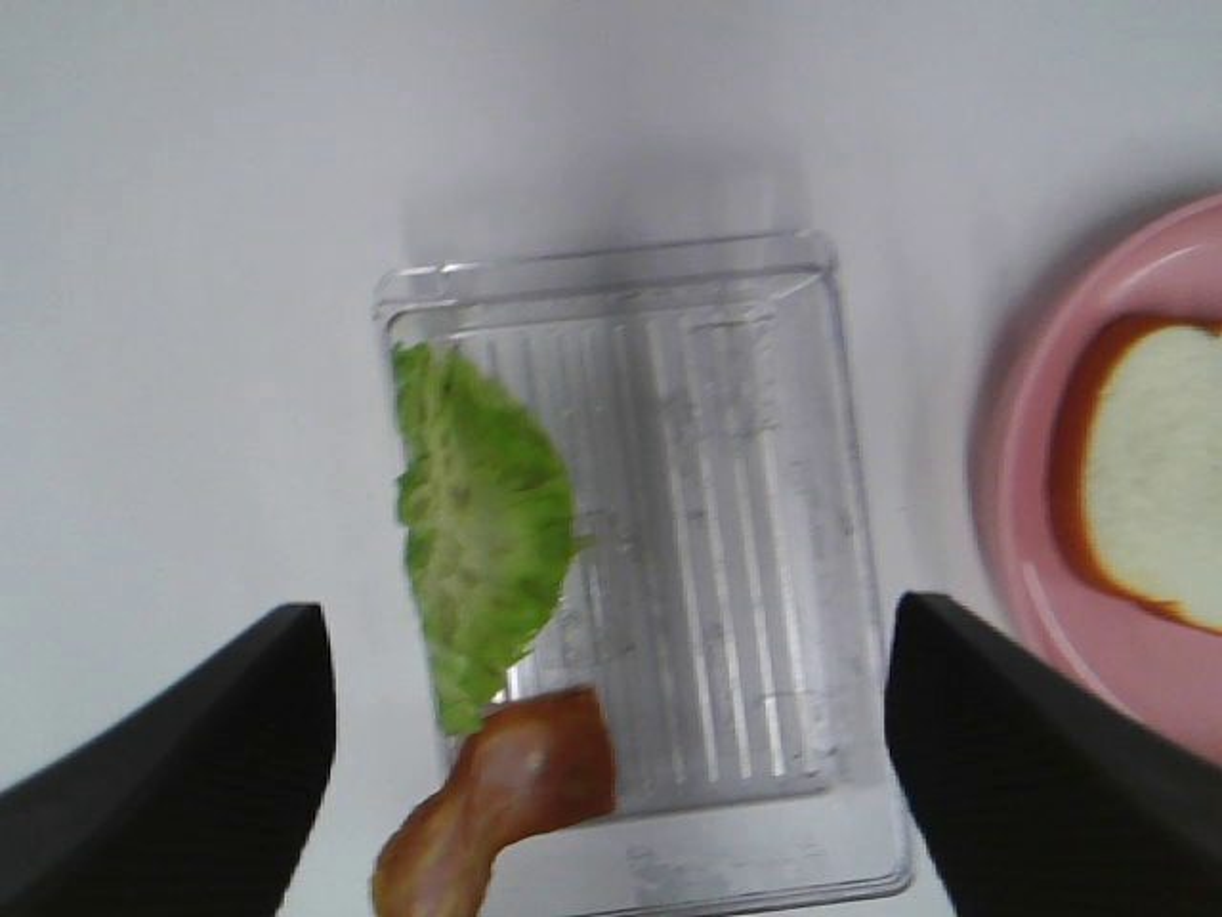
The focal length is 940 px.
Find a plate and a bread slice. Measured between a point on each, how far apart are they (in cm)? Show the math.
Plate: at (1148, 663), depth ≈ 32.6 cm
Bread slice: at (1135, 482), depth ≈ 30.1 cm
Offset across the image ≈ 6.6 cm
Depth offset = 32.6 - 30.1 = 2.5 cm
Straight-line distance = √(offset across the image² + depth offset²) = √(6.6² + 2.5²) = 7.1 cm
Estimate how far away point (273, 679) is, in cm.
10.0
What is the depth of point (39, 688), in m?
0.309
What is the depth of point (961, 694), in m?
0.100
